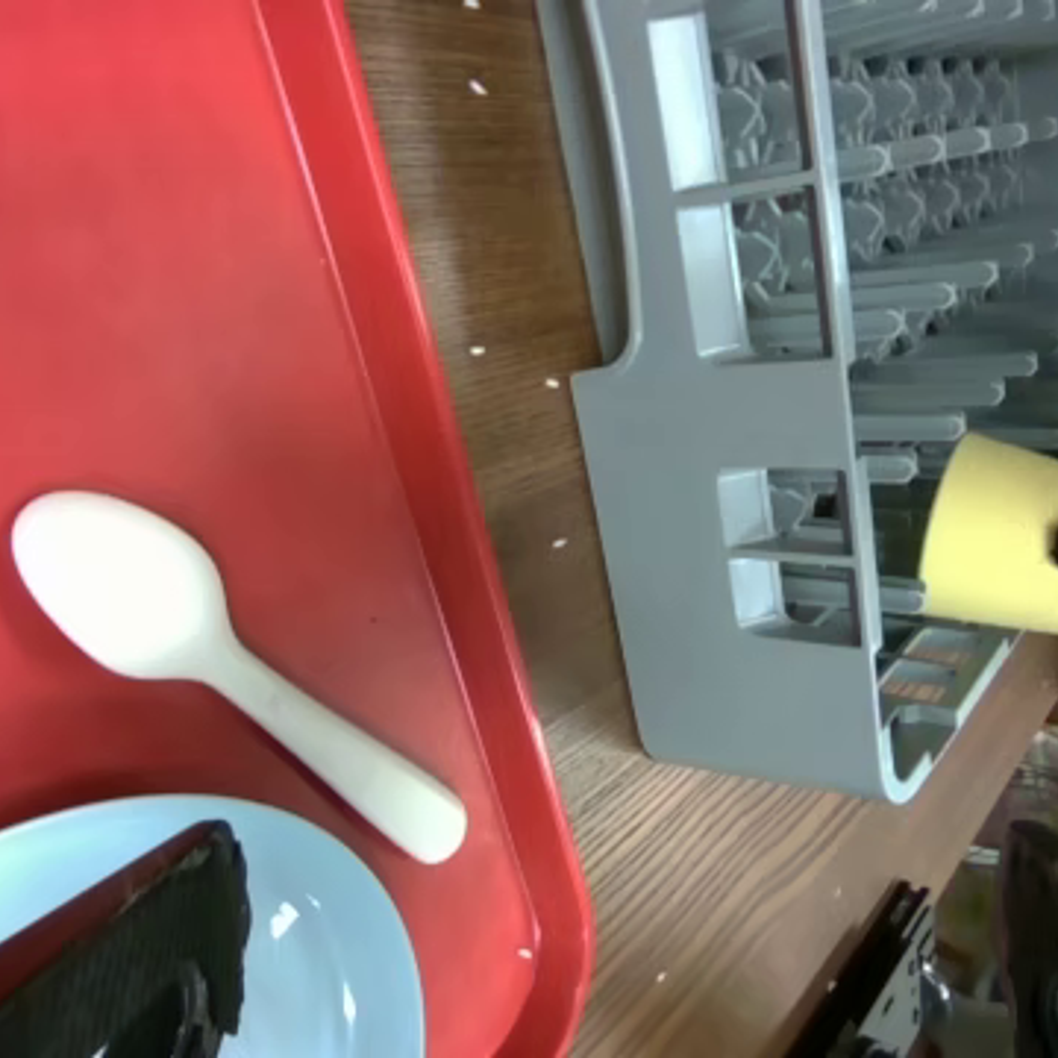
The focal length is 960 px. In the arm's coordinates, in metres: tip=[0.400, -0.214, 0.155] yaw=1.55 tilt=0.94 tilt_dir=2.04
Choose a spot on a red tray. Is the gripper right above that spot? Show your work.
Red tray: at (54, 280)
Where the gripper would land: (19, 654)
Gap right in the picture ≈ 0.008 m
Gap up in the picture ≈ 0.079 m
Picture right, in the arm's axes = (cos(yaw), sin(yaw)) = (cos(1.55), sin(1.55)) = (0.021, 1.000)
Picture up, in the arm's axes = (-sin(yaw), cos(yaw)) = (-1.000, 0.021)
Move = gap right × picture right + gap up × picture up = 0.008 × (0.021, 1.000) + 0.079 × (-1.000, 0.021) = (-0.079, 0.010) m
New position = tip + move = (0.400, -0.214) + (-0.079, 0.010) = (0.321, -0.204) m
Distance to move = √((-0.079)² + 0.010²) = 0.080 m
Lined up (within 0.02 m)? 0.080 ≥ 0.02, so no
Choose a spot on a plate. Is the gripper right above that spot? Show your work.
Plate: at (336, 997)
Where the gripper would land: (19, 654)
Gap right in the picture ≈ 0.075 m
Gap up in the picture ≈ -0.107 m
Picture right, in the arm's axes = (cos(yaw), sin(yaw)) = (cos(1.55), sin(1.55)) = (0.021, 1.000)
Picture up, in the arm's axes = (-sin(yaw), cos(yaw)) = (-1.000, 0.021)
Move = gap right × picture right + gap up × picture up = 0.075 × (0.021, 1.000) + (-0.107) × (-1.000, 0.021) = (0.109, 0.073) m
New position = tip + move = (0.400, -0.214) + (0.109, 0.073) = (0.509, -0.141) m
Distance to move = √(0.109² + 0.073²) = 0.131 m
Lined up (within 0.02 m)? 0.131 ≥ 0.02, so no
